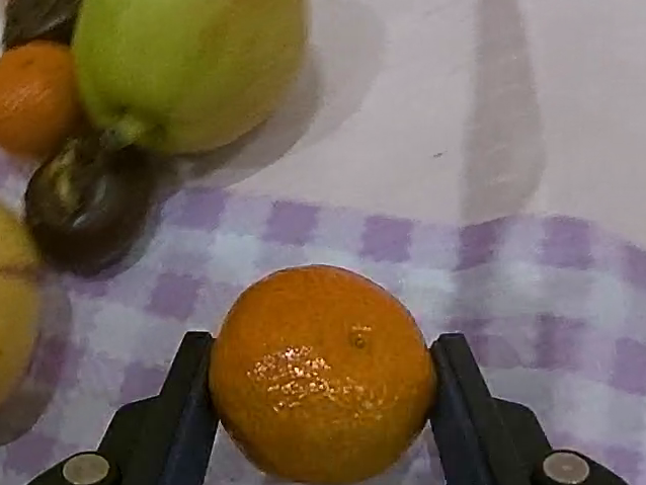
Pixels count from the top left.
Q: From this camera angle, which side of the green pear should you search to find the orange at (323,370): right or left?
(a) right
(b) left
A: (a)
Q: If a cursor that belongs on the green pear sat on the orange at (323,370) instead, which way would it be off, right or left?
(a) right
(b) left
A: (a)
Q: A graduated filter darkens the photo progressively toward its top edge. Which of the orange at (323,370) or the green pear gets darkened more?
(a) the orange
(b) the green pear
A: (b)
